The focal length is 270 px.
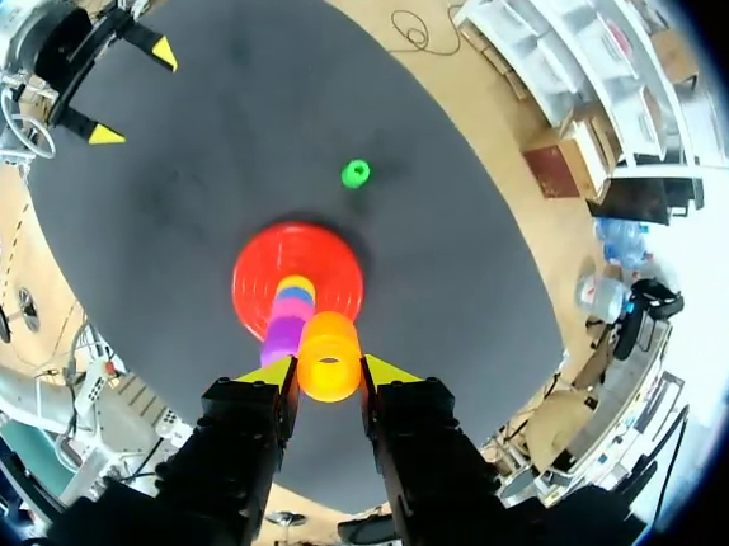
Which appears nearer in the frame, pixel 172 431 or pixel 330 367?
pixel 330 367

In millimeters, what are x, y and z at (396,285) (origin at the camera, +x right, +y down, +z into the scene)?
(45, 17, 371)

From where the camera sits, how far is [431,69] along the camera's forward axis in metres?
1.001

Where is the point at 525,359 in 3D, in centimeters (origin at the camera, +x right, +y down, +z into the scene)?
(33.0, 17.8, 45.6)

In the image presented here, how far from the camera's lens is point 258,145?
0.298m

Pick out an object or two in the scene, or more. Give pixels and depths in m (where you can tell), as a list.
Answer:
- orange cylinder (328, 356): 0.105 m
- green cylinder (356, 173): 0.291 m
- purple cylinder (280, 339)

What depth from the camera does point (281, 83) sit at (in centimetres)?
28.3

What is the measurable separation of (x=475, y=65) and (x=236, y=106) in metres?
1.395

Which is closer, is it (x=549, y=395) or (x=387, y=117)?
(x=387, y=117)

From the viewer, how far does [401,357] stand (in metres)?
0.399

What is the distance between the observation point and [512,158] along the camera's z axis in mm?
1170

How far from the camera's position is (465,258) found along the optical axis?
381mm

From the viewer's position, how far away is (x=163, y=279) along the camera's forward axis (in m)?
0.309

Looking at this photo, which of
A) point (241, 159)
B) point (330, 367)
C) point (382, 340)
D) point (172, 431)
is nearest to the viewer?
point (330, 367)

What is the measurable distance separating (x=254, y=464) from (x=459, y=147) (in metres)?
0.407

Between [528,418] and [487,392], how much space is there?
4.350ft

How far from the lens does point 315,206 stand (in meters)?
0.330

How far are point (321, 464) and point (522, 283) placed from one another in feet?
1.662
